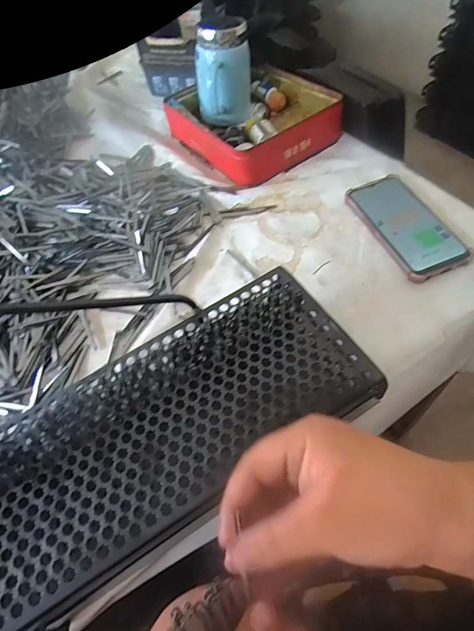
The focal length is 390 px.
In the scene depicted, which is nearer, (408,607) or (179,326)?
(408,607)

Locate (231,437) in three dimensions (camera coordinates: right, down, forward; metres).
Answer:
(-0.004, 0.091, 0.294)

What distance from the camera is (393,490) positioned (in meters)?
0.19

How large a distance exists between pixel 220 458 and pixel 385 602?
0.14 meters

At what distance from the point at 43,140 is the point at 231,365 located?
1.967ft

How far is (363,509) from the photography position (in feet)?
0.62

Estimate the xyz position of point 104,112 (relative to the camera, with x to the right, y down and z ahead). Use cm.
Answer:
(-25.2, -38.7, 74.9)

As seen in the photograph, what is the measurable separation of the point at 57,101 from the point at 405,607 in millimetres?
913

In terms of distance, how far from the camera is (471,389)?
879mm

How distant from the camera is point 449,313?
1.364 ft

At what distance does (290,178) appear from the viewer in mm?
576

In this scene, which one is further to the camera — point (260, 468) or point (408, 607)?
point (408, 607)

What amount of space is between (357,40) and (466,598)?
1.99 metres

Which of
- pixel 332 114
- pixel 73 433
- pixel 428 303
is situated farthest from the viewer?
pixel 332 114

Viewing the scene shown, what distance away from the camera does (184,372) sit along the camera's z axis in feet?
1.07

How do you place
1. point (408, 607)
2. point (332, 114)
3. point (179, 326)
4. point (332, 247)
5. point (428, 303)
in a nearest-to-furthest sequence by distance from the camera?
point (408, 607) → point (179, 326) → point (428, 303) → point (332, 247) → point (332, 114)

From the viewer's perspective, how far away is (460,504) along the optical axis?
7.39 inches

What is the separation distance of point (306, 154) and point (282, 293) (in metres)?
0.33

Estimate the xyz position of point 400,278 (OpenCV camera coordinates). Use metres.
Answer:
(0.188, -0.043, 0.453)

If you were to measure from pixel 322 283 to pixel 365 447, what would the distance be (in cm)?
27.4

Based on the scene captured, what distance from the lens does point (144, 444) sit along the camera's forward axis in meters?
0.30

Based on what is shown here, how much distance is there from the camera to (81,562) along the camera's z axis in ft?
0.86

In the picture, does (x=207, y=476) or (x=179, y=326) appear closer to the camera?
(x=207, y=476)
